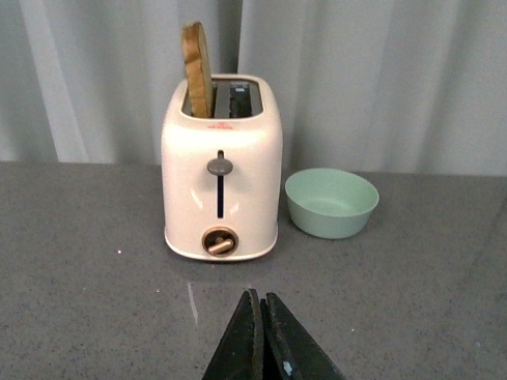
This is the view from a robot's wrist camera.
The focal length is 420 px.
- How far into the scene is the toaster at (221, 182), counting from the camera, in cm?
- 41.0 centimetres
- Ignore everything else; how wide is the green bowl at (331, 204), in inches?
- 4.5 inches
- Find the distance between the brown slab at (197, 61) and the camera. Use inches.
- 16.9 inches
